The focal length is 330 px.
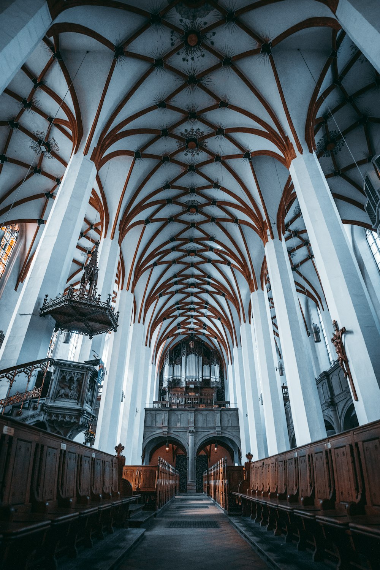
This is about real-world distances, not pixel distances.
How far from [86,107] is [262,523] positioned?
486 inches

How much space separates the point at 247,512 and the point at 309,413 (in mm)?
2980

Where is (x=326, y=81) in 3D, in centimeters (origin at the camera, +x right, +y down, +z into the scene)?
(424, -632, 1012)

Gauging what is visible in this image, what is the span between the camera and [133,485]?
10562 mm

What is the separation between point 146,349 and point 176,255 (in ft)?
22.7

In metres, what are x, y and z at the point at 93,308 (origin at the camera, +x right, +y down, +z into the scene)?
(-2.39, 0.58, 8.07)

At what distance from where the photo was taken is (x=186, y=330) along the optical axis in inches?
1212

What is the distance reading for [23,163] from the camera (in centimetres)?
1288

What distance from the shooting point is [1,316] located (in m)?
13.7

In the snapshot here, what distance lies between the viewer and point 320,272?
8000 mm

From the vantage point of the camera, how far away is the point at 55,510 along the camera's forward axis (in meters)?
3.38

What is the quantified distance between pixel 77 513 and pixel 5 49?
266 inches

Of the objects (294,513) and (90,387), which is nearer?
(294,513)

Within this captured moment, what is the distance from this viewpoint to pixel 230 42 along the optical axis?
998cm

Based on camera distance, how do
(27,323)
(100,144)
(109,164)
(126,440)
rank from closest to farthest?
(27,323) < (100,144) < (109,164) < (126,440)

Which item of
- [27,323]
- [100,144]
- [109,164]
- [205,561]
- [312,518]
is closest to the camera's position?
[312,518]

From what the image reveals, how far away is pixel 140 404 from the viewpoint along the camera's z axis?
782 inches

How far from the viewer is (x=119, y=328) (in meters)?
14.6

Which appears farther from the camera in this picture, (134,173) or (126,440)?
(126,440)

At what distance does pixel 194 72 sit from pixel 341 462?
11789mm

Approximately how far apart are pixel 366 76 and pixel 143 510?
14.7 meters

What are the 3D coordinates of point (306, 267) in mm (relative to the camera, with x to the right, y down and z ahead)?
(6333, -964, 17750)

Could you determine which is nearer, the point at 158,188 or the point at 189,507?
the point at 189,507
